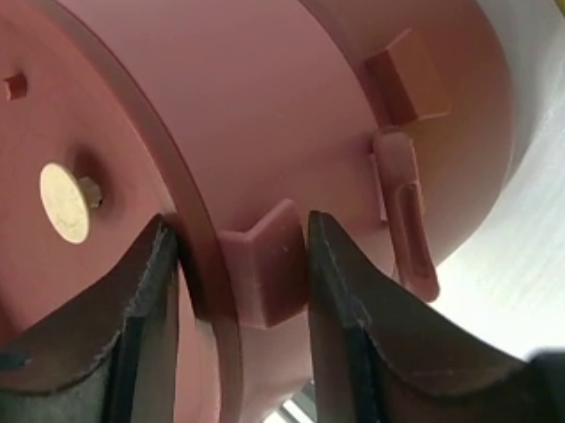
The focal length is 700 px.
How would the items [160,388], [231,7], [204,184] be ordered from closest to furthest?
[160,388]
[204,184]
[231,7]

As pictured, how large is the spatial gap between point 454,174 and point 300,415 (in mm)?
254

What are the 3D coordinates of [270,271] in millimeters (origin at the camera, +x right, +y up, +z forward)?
(-3, -11, 136)

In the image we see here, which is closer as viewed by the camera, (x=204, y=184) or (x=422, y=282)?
(x=204, y=184)

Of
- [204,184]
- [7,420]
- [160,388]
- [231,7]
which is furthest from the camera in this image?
[231,7]

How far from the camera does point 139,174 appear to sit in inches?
6.02

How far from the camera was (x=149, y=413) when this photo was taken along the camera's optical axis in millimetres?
90

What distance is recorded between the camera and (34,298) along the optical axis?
22.5 cm

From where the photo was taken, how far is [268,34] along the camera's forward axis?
158mm

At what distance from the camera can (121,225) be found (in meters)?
0.169

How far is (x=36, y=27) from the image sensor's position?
0.144 meters

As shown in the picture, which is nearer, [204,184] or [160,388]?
[160,388]

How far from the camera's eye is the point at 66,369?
7.0 cm

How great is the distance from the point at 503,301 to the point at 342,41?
0.167 metres

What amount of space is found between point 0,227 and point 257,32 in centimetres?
11.7

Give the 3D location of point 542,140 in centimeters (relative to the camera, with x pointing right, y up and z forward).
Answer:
(9.5, 2.6, 25.6)

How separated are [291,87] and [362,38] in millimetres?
32

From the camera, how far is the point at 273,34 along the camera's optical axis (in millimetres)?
159

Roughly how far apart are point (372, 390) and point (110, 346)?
3.1 cm

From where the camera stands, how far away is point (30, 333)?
85mm

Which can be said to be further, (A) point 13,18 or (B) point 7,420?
(A) point 13,18

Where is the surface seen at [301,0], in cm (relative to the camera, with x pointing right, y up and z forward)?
(0.5, 5.3, 17.1)

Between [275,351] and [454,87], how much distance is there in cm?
9.6
